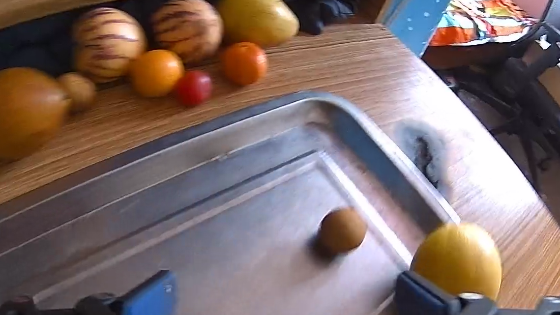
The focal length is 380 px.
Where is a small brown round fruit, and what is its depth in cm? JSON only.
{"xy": [341, 231], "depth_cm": 20.9}
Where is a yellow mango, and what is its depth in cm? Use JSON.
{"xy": [257, 15], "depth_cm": 27.0}
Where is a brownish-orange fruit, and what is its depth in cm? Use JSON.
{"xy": [13, 111], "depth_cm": 16.9}
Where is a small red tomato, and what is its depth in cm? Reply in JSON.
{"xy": [194, 88], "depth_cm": 24.7}
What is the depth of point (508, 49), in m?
1.398
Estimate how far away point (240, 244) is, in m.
0.210
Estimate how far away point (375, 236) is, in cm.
23.7
